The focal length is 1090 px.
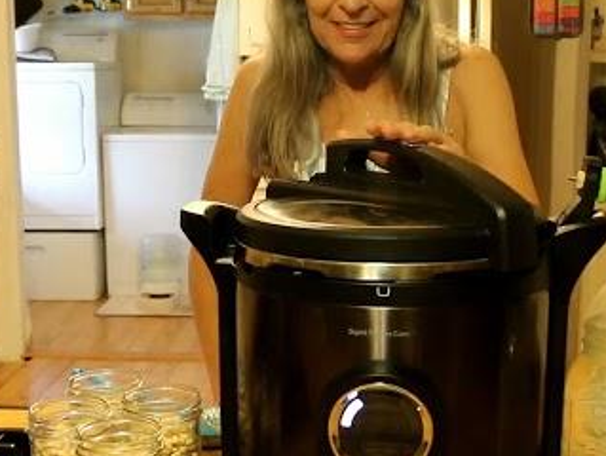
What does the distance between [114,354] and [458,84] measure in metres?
3.52

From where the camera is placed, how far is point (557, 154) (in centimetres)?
379

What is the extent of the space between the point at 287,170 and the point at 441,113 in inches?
9.5

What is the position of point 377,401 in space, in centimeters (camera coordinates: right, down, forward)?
(6, 13, 82)

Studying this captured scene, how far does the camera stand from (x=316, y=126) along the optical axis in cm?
148

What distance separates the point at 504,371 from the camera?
85 centimetres

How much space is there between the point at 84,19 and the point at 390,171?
576 centimetres

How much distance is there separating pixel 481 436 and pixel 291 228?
0.22m

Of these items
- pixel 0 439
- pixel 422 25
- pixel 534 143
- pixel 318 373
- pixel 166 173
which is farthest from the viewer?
pixel 166 173

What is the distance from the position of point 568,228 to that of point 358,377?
0.80ft

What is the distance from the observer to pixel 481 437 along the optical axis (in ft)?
2.77

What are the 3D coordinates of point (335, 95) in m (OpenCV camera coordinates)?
(0.04, -0.18, 1.47)

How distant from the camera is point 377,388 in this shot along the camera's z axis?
811mm

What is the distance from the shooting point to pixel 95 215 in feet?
19.3

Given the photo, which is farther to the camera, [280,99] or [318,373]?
[280,99]

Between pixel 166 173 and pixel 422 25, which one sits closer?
pixel 422 25

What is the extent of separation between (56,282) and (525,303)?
5.25m

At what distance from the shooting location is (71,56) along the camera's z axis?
623 centimetres

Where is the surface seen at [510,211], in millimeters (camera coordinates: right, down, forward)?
(159, -13, 825)

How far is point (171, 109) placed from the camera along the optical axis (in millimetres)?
6320

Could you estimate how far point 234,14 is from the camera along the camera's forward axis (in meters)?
4.85

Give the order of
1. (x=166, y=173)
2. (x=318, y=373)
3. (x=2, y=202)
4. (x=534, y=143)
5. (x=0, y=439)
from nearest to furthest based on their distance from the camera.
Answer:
(x=318, y=373) → (x=0, y=439) → (x=534, y=143) → (x=2, y=202) → (x=166, y=173)

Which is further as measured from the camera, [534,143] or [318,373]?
[534,143]
